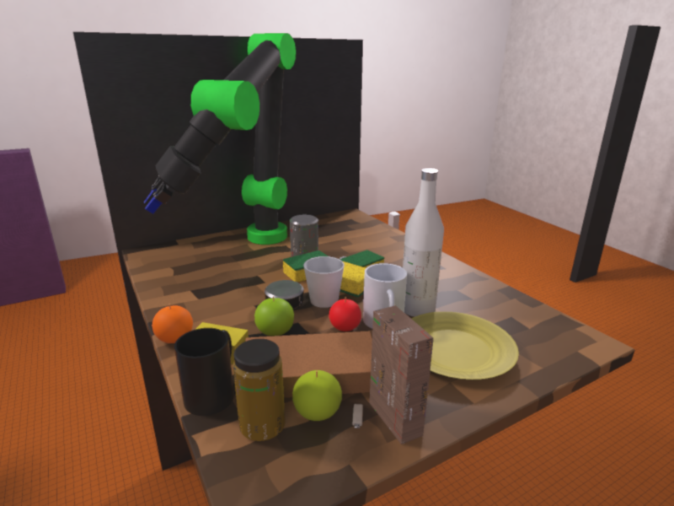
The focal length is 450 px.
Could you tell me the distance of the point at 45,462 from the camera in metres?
1.629

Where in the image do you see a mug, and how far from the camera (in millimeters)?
(206,371), 654 millimeters

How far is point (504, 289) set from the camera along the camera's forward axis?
1061 mm

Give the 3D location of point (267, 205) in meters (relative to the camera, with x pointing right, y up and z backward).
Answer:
(-0.195, 0.134, -1.270)

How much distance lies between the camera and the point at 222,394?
0.685 m

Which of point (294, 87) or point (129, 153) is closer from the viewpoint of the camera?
point (129, 153)

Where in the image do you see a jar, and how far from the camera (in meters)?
[259, 389], 0.597 meters

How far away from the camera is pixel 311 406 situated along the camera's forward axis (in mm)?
642

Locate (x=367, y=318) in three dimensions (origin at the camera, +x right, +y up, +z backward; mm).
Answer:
(62, -131, -907)

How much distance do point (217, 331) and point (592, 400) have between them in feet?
6.079

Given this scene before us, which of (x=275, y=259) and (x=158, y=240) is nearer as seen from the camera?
(x=275, y=259)

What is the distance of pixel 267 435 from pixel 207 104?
0.590m

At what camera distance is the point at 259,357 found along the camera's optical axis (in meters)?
0.597

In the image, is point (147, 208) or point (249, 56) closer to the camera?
point (147, 208)

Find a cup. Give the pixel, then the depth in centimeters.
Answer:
(323,282), 94.6 centimeters

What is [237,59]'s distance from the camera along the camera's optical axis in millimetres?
1244

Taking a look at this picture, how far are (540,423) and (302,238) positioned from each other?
1.328 metres

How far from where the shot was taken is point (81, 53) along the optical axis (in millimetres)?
1065

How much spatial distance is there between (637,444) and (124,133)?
2058 millimetres

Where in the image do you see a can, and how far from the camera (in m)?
[286, 292], 0.970 m

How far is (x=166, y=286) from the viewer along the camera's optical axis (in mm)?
1067
